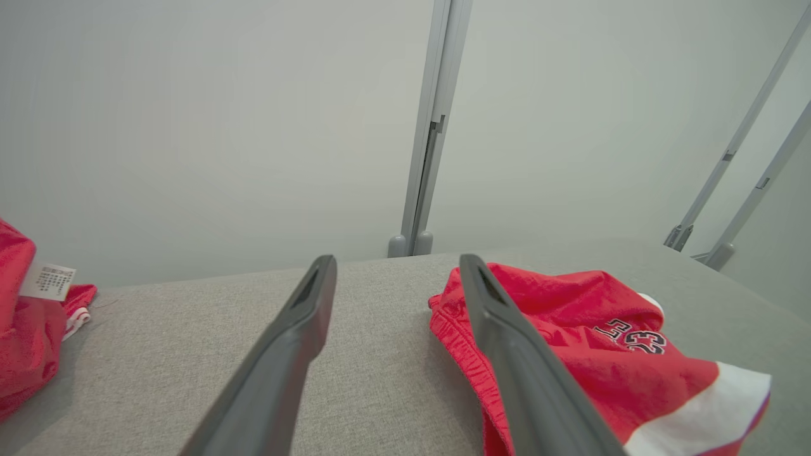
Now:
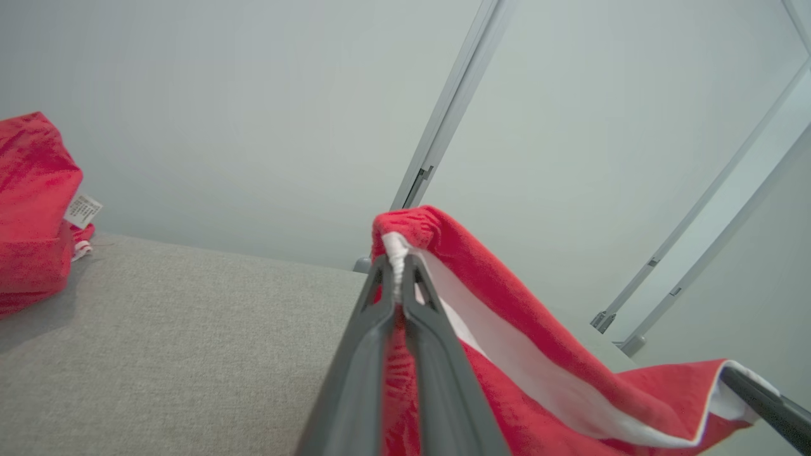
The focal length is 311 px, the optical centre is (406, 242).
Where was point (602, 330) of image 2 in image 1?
[679, 248]
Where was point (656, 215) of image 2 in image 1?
[723, 98]
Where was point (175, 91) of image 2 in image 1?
[145, 117]
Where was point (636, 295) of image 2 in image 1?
[714, 199]
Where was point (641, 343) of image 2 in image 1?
[730, 252]
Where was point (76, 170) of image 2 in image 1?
[25, 241]
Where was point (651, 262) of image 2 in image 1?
[726, 156]
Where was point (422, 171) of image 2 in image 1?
[433, 124]
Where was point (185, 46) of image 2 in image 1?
[135, 64]
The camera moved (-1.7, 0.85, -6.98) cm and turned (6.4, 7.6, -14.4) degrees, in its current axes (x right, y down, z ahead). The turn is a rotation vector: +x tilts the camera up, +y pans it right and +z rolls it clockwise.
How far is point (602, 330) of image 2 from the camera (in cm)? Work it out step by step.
Match in image 1: (679, 248)
Lens distortion: too large to triangulate
Estimated depth ≈ 123.1 cm
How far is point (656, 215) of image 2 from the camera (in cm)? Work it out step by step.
Match in image 1: (723, 98)
Lens distortion: too large to triangulate
Estimated depth ≈ 100.7 cm
